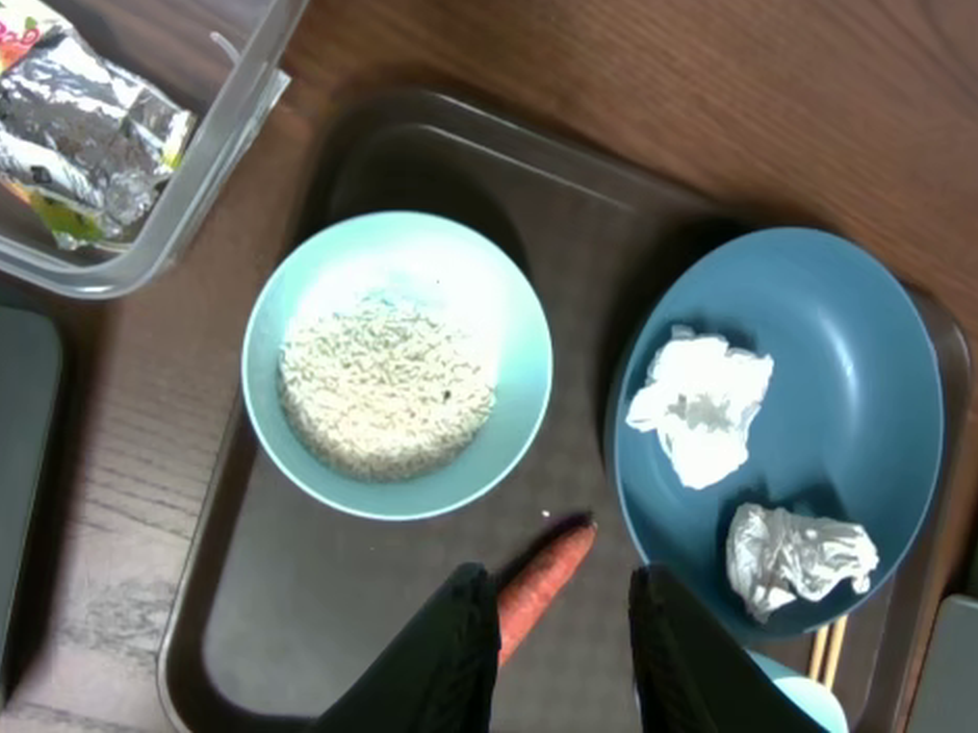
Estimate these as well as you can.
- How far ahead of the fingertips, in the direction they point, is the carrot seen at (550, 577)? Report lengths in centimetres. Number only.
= 16.9
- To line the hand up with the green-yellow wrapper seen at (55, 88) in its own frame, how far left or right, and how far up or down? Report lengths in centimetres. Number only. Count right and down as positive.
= -18.5, -5.3
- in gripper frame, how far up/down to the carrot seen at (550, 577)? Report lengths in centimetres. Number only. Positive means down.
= 16.0
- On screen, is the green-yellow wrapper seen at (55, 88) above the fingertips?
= yes
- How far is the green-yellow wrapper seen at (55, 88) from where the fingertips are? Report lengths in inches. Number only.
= 10.8
